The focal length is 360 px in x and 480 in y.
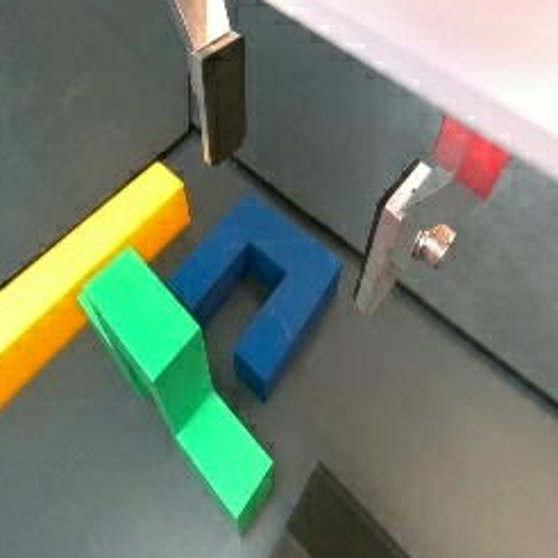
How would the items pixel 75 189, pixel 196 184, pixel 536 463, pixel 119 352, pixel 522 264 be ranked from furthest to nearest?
pixel 196 184
pixel 75 189
pixel 522 264
pixel 536 463
pixel 119 352

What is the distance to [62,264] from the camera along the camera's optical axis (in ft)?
0.880

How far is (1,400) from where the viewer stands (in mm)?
249

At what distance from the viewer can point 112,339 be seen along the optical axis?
202 millimetres

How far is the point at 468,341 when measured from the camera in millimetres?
294

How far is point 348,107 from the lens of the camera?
326mm

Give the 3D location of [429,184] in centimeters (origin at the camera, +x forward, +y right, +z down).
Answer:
(10.9, 4.6, -2.1)

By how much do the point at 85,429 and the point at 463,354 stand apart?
292 mm

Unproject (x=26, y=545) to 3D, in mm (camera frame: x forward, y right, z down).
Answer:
(213, -157, 124)

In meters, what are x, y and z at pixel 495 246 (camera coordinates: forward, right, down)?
(0.278, 0.168, -0.019)

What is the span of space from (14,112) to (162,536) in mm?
287

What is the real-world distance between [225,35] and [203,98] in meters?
0.023

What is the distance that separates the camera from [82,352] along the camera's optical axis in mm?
275

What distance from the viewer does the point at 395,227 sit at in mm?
117

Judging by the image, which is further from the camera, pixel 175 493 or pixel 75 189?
pixel 75 189

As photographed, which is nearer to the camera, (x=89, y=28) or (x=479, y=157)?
(x=479, y=157)

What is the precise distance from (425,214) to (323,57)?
26.4 centimetres

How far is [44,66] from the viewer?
0.309 meters

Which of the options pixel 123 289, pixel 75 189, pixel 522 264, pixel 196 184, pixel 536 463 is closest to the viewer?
pixel 123 289

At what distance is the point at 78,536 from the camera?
217 mm

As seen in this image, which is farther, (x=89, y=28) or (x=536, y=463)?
(x=89, y=28)

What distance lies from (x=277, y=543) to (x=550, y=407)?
0.217m

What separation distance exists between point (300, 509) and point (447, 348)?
0.158 metres
